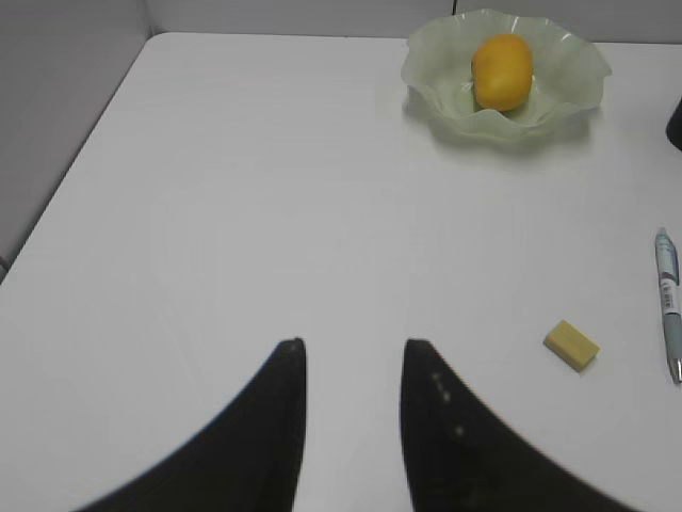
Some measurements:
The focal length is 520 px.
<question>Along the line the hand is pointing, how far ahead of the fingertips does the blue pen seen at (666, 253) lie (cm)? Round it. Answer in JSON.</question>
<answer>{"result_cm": 31}</answer>
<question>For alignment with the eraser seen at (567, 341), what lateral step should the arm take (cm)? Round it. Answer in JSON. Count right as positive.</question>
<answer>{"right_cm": 16}</answer>
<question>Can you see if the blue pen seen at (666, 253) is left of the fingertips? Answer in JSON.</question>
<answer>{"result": false}</answer>
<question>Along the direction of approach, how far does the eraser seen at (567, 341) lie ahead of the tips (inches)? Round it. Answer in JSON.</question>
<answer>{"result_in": 9}</answer>
